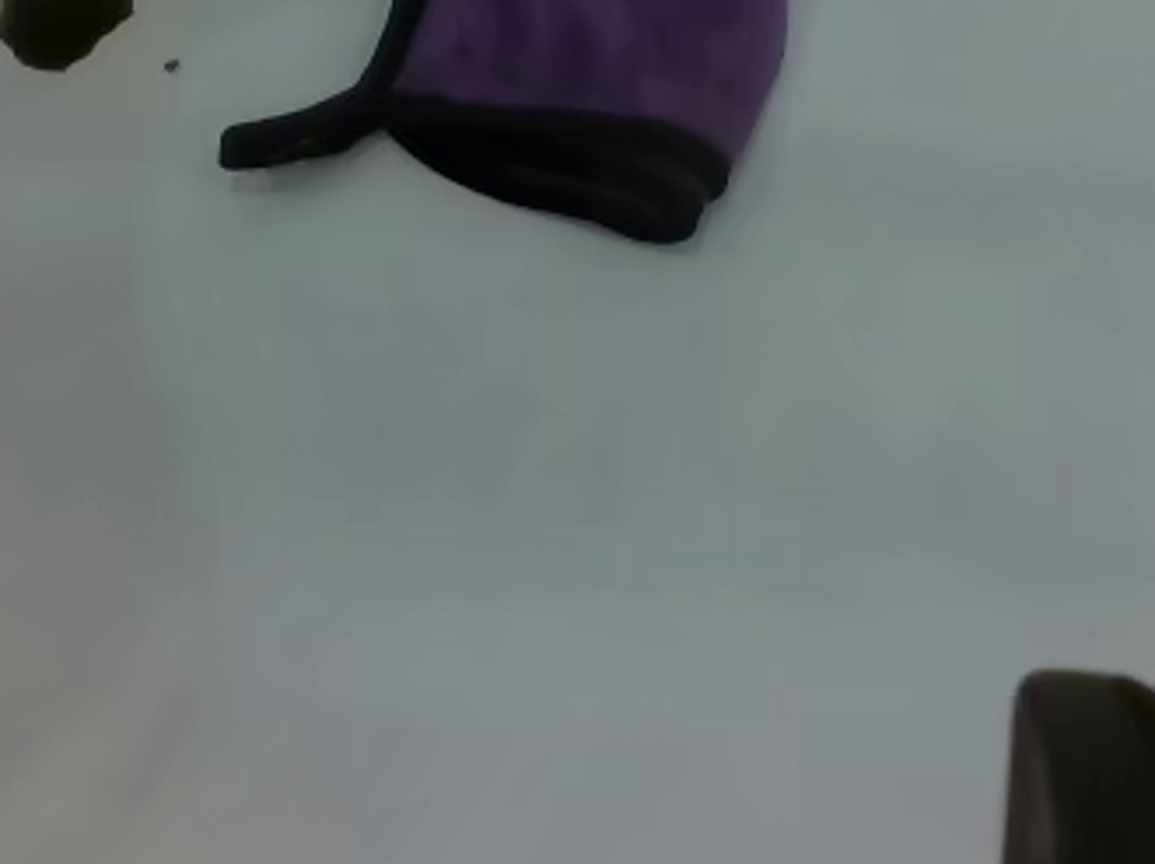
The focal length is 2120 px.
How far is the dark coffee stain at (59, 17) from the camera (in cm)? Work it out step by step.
True span ≈ 3.5 cm
Endpoints: (0, 4), (113, 29)
Span in pixels = sqrt((113 - 0)^2 + (29 - 4)^2) = 116 px
Distance from the camera = focal length * true span / span in pixels = 2120 * 3.5 / 116 = 64.0 cm
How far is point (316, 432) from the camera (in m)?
0.54
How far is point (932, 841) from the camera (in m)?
0.47
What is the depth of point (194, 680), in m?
0.51
